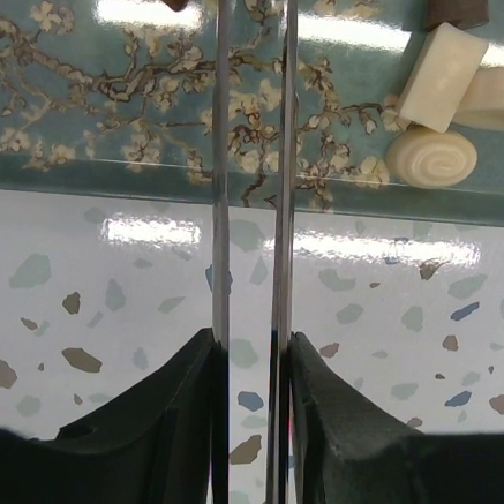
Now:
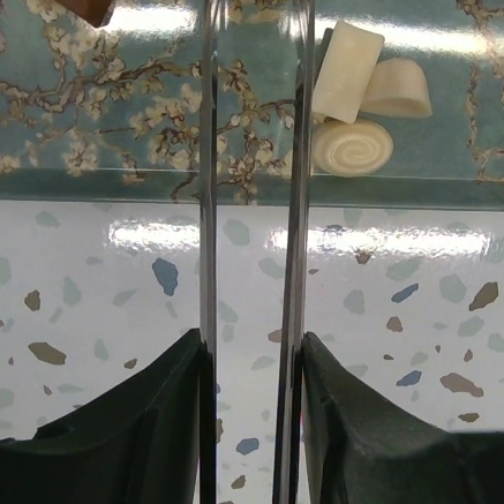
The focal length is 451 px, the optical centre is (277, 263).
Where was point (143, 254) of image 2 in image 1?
[197, 259]
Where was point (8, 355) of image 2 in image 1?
[39, 361]
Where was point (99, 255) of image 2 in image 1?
[150, 258]
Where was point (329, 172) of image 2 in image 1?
[407, 182]
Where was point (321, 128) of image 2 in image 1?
[404, 136]
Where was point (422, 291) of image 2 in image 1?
[482, 310]
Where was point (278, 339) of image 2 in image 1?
[329, 354]
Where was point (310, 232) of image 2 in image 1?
[376, 244]
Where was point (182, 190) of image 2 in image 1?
[254, 194]
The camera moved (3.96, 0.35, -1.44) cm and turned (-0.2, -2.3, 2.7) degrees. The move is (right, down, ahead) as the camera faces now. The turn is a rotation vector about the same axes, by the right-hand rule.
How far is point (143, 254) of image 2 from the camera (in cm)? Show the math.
Same point in image 1: (197, 259)
Lens distortion: small
With the camera's turn undone = (197, 259) rotated by (0.2, 2.3, -2.7) degrees = (215, 261)
Disparity in x = 215 − 143 = 72 px
Pixels from centre = 215 − 277 = -62 px
Depth = (focal length × move right − pixels from centre × move ahead) ÷ disparity = (451 × 3.96 − (-62) × (-1.44)) ÷ 72 = (1785.96 − 89.28) ÷ 72 = 1696.68 ÷ 72 = 23.6 cm
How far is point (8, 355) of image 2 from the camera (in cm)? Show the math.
Same point in image 1: (39, 361)
Lens distortion: small
With the camera's turn undone = (39, 361) rotated by (0.2, 2.3, -2.7) degrees = (67, 368)
Disparity in x = 67 − 8 = 59 px
Pixels from centre = 67 − 277 = -210 px
Depth = (focal length × move right − pixels from centre × move ahead) ÷ disparity = (451 × 3.96 − (-210) × (-1.44)) ÷ 59 = (1785.96 − 302.4) ÷ 59 = 1483.56 ÷ 59 = 25.1 cm
